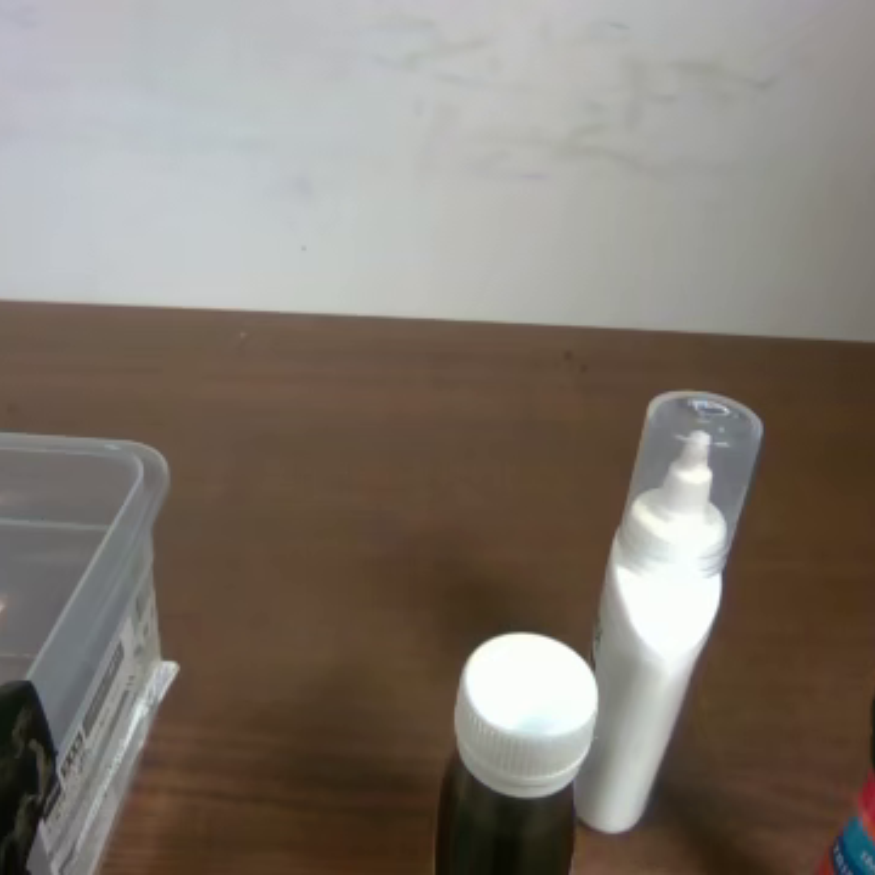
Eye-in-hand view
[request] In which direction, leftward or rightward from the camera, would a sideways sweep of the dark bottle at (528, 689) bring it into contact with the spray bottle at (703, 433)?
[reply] rightward
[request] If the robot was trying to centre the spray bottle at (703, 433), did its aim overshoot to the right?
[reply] no
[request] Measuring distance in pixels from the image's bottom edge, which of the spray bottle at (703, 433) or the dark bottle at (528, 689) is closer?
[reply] the dark bottle
